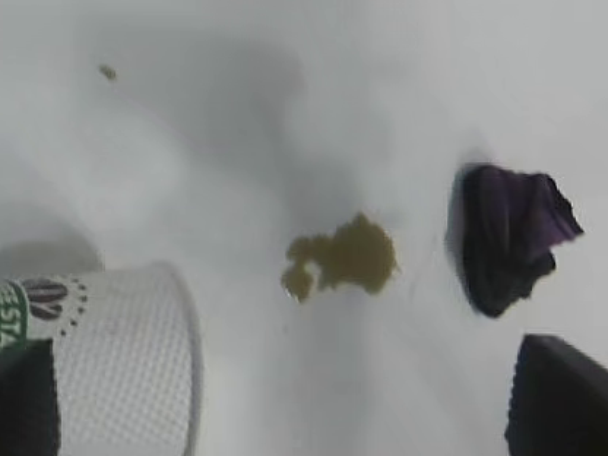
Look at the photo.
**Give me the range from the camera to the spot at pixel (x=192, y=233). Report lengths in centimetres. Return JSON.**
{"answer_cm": 34.7}

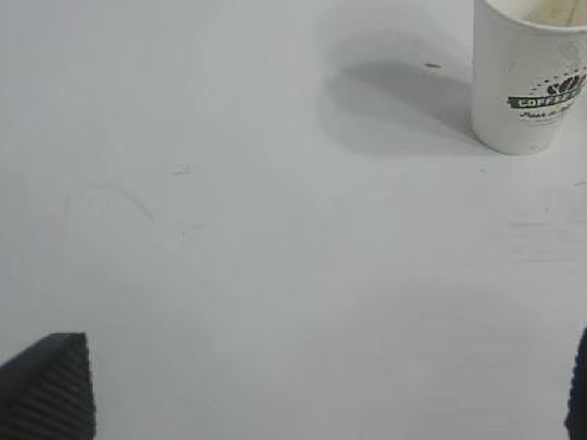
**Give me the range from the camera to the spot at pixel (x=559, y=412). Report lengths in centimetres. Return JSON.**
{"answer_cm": 35.6}

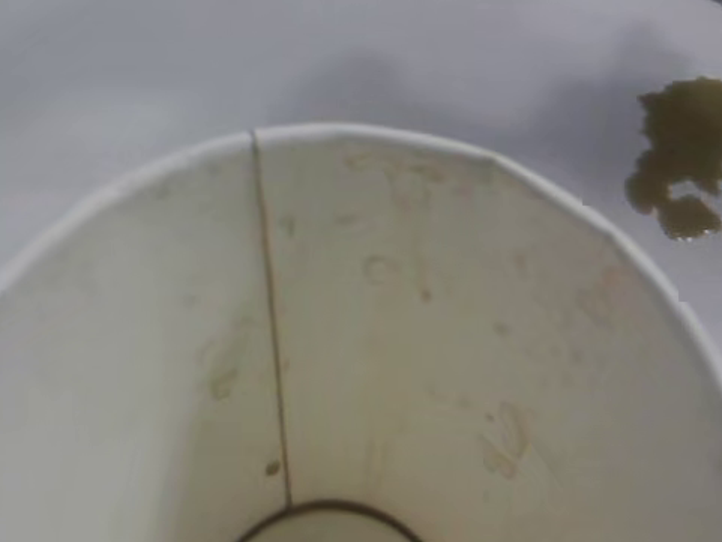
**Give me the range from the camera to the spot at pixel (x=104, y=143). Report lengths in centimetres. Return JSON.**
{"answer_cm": 26.7}

